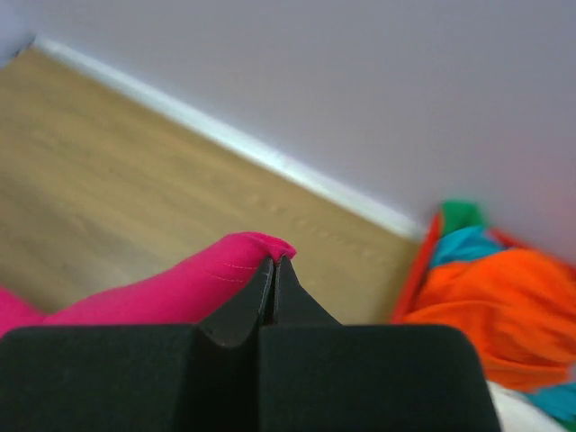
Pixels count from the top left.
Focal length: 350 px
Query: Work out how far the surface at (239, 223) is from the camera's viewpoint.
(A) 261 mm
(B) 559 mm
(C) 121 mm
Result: B
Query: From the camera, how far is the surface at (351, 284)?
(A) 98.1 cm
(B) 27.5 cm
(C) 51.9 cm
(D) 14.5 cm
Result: C
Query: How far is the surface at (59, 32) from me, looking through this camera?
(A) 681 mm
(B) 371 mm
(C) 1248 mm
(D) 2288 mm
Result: A
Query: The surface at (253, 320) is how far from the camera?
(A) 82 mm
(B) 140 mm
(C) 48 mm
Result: A
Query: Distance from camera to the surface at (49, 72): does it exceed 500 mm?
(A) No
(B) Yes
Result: B
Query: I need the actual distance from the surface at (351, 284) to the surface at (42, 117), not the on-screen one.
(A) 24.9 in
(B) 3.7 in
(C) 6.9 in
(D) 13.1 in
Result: A
